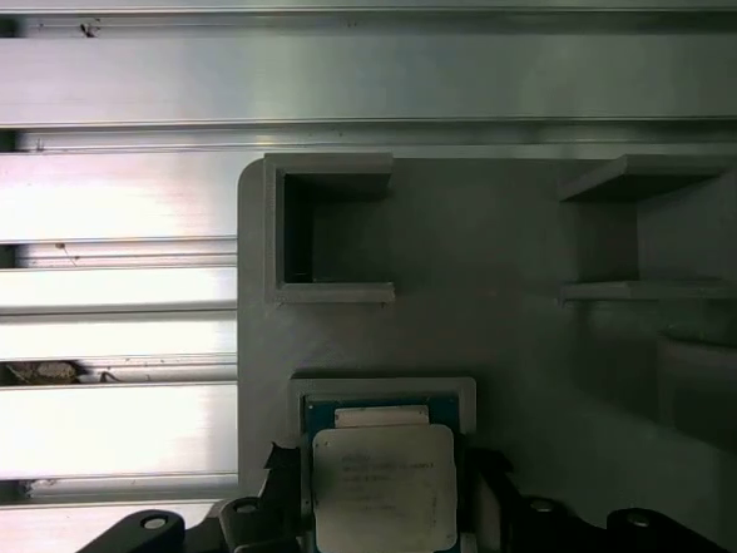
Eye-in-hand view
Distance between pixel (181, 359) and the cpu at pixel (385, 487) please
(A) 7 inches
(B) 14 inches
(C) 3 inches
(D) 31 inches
C
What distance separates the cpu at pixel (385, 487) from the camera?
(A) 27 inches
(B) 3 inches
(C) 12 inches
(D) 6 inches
D
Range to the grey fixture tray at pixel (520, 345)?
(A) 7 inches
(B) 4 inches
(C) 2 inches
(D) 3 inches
A
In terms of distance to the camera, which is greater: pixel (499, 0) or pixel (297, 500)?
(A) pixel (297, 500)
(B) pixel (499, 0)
B
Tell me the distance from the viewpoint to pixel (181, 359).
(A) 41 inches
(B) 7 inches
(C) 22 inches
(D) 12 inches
B
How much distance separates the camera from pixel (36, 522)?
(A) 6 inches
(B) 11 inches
A
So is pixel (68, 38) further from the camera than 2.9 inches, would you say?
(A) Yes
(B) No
A
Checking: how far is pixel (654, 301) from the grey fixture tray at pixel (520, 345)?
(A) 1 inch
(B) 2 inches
B
